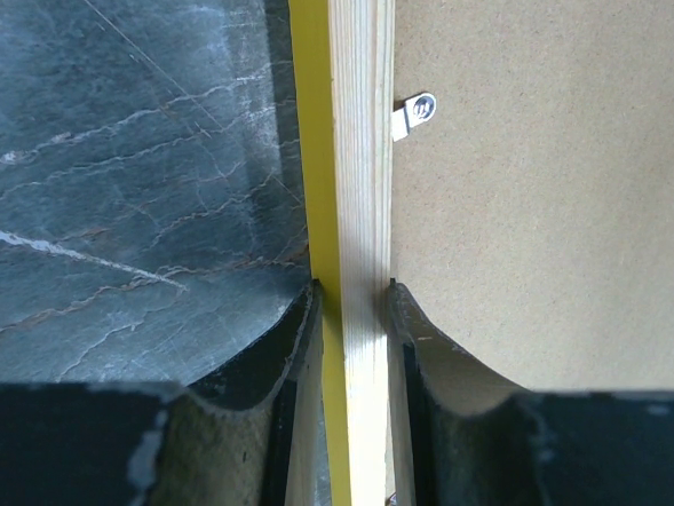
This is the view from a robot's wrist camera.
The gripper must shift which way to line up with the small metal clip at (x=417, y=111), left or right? Right, judging by the image.
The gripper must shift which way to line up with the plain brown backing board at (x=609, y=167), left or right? Right, judging by the image.
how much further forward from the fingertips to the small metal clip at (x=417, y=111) 2.8 centimetres from the fingertips.
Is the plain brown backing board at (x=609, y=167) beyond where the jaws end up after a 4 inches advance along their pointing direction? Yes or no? No.
